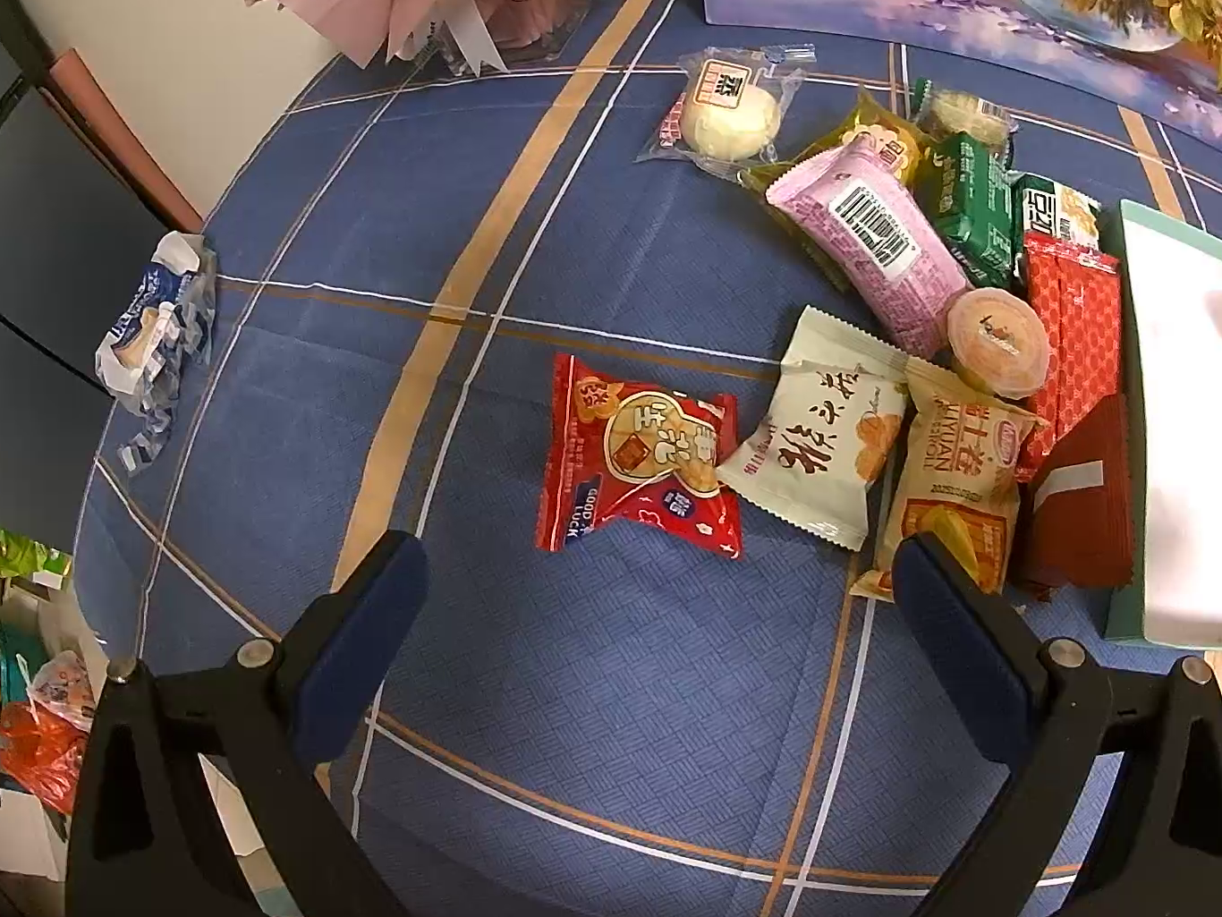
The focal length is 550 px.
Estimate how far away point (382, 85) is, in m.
0.446
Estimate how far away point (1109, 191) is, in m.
0.250
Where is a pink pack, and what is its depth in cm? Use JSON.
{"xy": [845, 198], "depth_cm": 20.1}
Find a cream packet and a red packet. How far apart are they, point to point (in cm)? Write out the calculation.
Cream packet: at (826, 436), depth ≈ 20.4 cm
Red packet: at (632, 448), depth ≈ 18.4 cm
Gap in the image plane ≈ 7.4 cm
Depth gap = 20.4 - 18.4 = 2.0 cm
Straight-line distance = sqrt(gap in the image plane^2 + depth gap^2) = sqrt(7.4^2 + 2.0^2) = 7.7 cm
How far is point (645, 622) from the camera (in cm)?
20.2
